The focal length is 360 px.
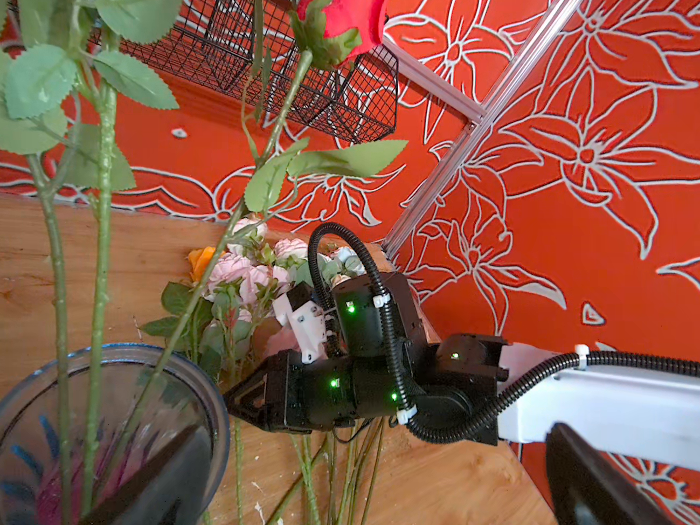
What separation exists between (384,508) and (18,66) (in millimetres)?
518

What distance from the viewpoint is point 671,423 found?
23.1 centimetres

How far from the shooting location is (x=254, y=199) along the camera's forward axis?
20.2cm

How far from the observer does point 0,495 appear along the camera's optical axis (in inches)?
6.24

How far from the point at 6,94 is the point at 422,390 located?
11.42 inches

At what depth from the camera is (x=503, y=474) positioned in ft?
2.042

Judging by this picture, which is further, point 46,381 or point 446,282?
point 446,282

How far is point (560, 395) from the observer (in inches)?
10.21

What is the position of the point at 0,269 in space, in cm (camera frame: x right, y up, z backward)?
(-38.8, -0.6, -43.3)

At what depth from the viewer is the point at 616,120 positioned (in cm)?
62.1

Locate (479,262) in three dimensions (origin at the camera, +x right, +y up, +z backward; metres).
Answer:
(0.302, 0.002, -0.819)

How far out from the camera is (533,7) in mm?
669

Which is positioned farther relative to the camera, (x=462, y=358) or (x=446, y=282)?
(x=446, y=282)

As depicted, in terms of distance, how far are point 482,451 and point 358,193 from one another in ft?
1.761

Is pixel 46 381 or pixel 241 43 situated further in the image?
pixel 241 43

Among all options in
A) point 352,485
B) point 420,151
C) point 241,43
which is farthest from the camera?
point 420,151

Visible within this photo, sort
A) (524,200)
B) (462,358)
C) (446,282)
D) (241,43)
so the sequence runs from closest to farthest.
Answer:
(462,358)
(241,43)
(524,200)
(446,282)

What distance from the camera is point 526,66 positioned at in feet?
2.417

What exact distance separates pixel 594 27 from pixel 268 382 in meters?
0.826

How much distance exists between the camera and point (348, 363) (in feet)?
1.101

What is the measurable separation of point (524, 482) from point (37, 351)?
719mm

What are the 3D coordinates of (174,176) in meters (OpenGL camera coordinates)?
(-0.285, 0.135, -0.609)

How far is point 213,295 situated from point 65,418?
12.67 inches
